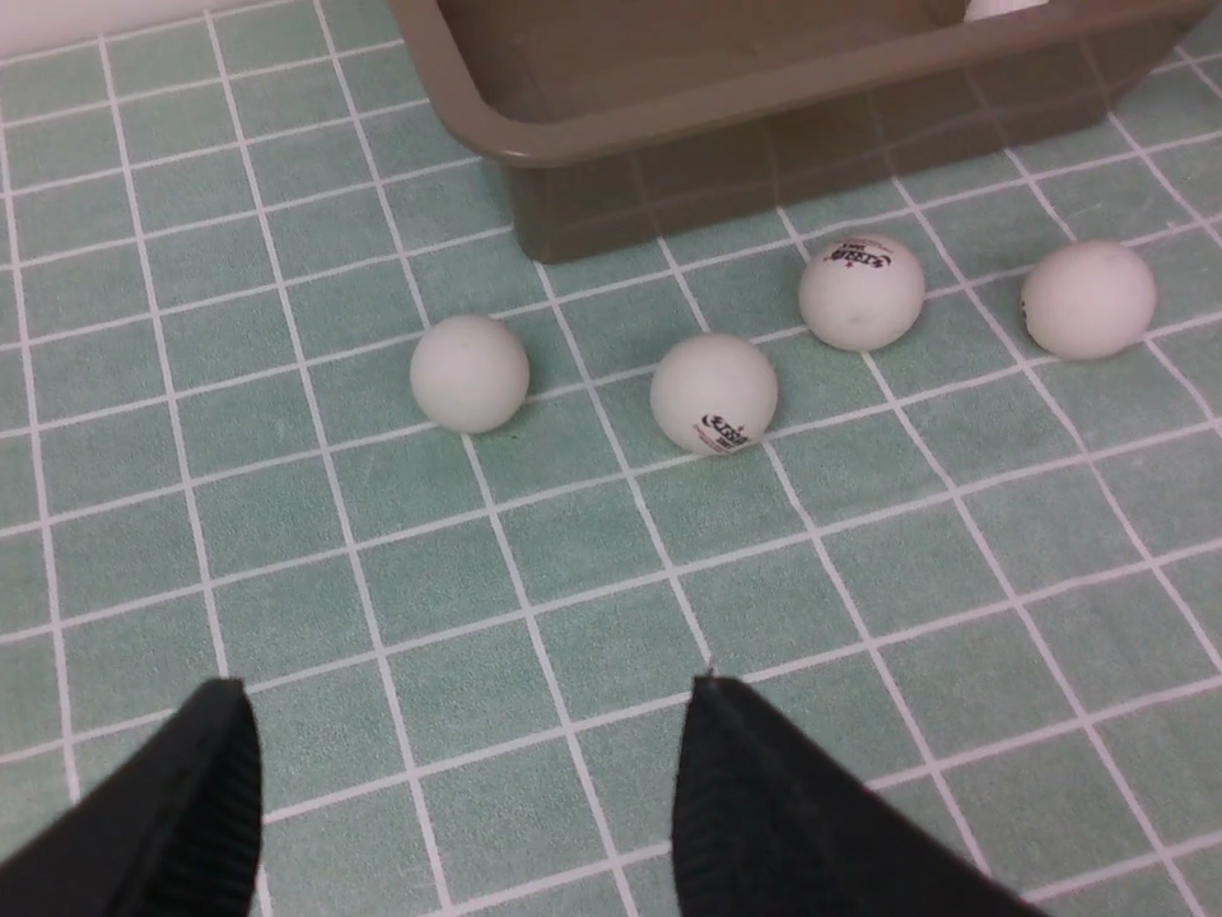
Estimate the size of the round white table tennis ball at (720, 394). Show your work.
Real size ≈ 3.9 cm
Edges: (651, 394), (777, 394)
Apparent size = 777 - 651 = 126 px
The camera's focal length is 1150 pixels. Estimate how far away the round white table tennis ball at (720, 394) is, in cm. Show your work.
Depth = focal length * real size / apparent size = 1150 * 3.9 / 126 = 35.6 cm
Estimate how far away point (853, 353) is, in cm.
40.8
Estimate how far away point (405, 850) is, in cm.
32.6
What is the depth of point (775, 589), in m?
0.363
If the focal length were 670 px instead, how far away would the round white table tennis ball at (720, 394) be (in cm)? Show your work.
Depth = focal length * real size / apparent size = 670 * 3.9 / 126 = 20.7 cm
